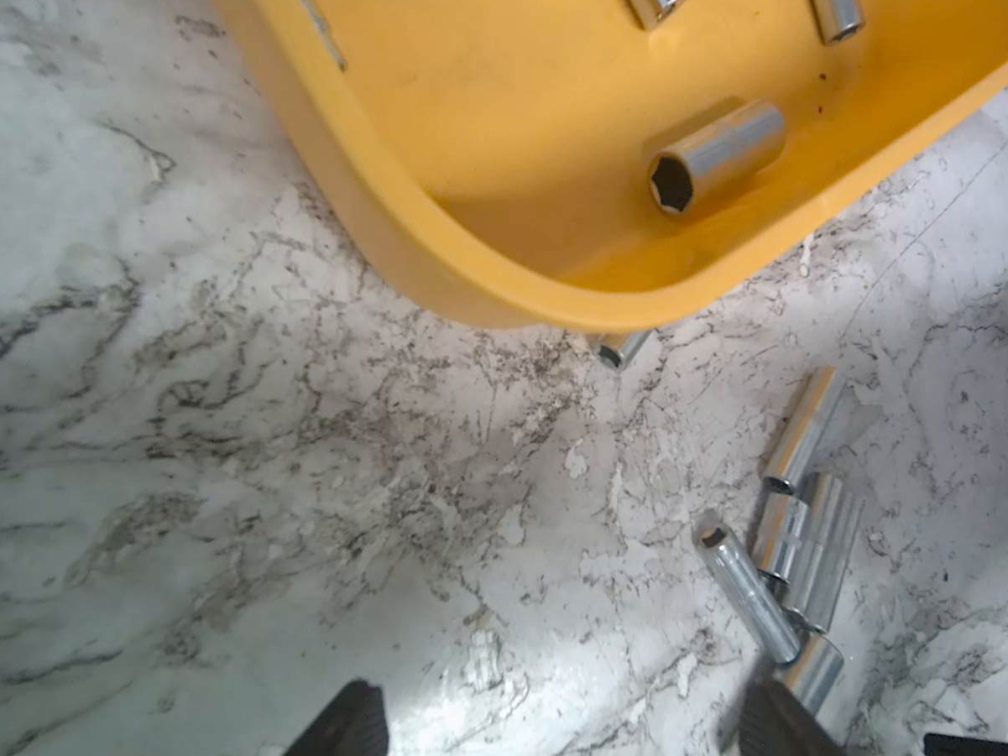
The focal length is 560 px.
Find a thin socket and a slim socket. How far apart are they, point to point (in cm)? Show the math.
Thin socket: pixel (723, 153), depth ≈ 16.4 cm
Slim socket: pixel (729, 561), depth ≈ 16.9 cm
Gap in the image plane ≈ 11.3 cm
Depth gap = 16.9 - 16.4 = 0.5 cm
Straight-line distance = √(gap in the image plane² + depth gap²) = √(11.3² + 0.5²) = 11.3 cm
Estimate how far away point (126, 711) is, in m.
0.109
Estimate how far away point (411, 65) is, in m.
0.141
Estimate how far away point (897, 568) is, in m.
0.216
